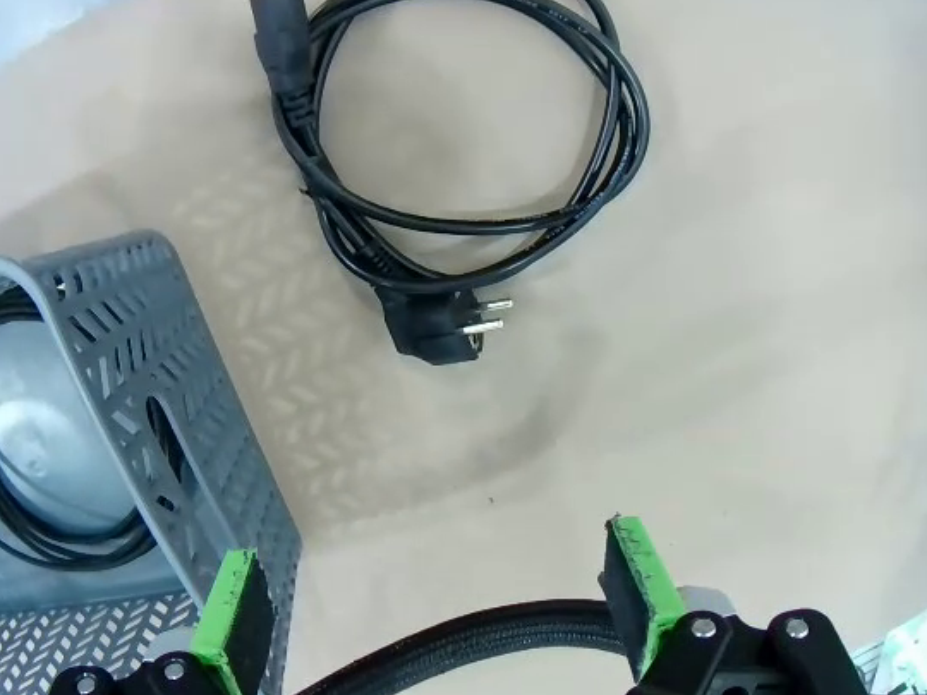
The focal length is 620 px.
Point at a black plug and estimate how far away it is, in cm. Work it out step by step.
Position in the image: (442, 328)
Edges: (441, 364), (443, 294)
Size in the image = √((443 − 441)² + (364 − 294)²) = 70 px
Real size ≈ 3.2 cm
Depth = focal length × real size / size in the image = 620 × 3.2 / 70 = 28.3 cm
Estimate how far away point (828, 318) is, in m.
0.302
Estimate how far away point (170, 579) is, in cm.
33.8
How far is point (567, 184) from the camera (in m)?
0.270
